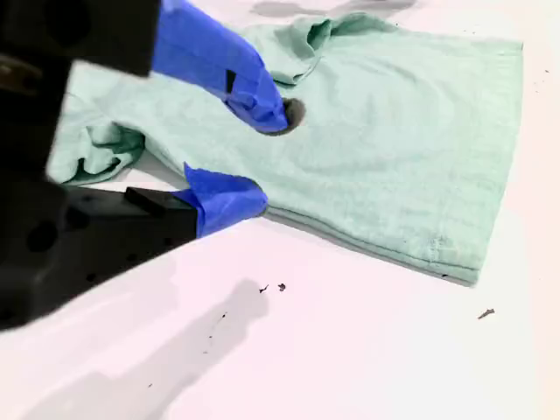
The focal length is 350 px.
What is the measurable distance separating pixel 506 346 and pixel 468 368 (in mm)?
28

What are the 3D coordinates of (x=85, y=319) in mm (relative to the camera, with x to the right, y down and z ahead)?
(-136, 72, 235)

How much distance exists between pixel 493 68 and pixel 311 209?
24.8 centimetres

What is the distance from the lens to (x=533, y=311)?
0.212 metres

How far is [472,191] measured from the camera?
0.836ft

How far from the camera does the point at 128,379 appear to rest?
8.29 inches

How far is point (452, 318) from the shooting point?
21.4 cm

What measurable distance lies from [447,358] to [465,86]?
246 millimetres

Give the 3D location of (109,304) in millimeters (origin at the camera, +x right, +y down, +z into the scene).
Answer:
(-121, 63, 240)

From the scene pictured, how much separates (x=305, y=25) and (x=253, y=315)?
310 millimetres

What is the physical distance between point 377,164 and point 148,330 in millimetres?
206

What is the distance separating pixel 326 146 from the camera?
288 mm

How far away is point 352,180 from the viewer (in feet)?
0.881

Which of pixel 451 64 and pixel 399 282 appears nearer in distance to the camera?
pixel 399 282

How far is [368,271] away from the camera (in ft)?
0.778

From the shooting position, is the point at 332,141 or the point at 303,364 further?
the point at 332,141

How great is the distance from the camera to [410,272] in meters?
0.233

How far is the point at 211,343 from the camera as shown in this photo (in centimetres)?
21.9

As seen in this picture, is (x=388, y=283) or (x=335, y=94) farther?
(x=335, y=94)

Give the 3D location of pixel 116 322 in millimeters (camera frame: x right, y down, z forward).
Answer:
(-113, 73, 232)
